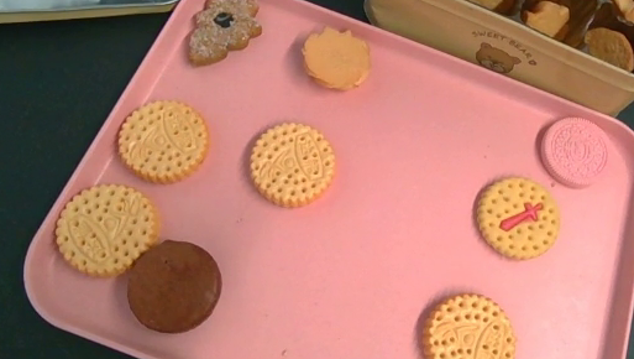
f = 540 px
Is pixel (575, 146) in excess of 0.2 m from the lens?
yep

Pixel (132, 63) is how far from the camera in m? No need to be exact. Tell me briefly.
The depth of pixel (132, 63) is 0.33 m.

Say whether pixel (590, 90) is located less than 0.1 m from the camera that shot this.
nope

Camera distance of pixel (251, 326) in m? No need to be exact. Tell me briefly.
Pixel (251, 326) is at a depth of 0.28 m.

